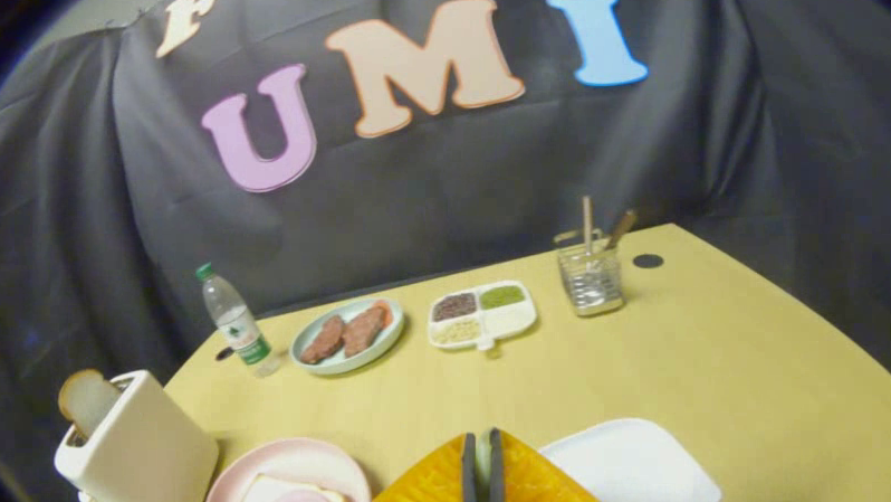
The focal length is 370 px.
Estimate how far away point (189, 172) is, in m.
0.683
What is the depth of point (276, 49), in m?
0.557
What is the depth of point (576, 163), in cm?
75.7
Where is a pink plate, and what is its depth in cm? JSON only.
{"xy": [297, 458], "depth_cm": 32.4}
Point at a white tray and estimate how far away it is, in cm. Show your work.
Position in the image: (506, 319)
Edge pixels: (428, 332), (533, 304)
Size in pixels = √((533 − 428)² + (332 − 304)²) = 109 px
Real size ≈ 16.6 cm
Depth = focal length × real size ÷ size in pixels = 370 × 16.6 ÷ 109 = 56.3 cm
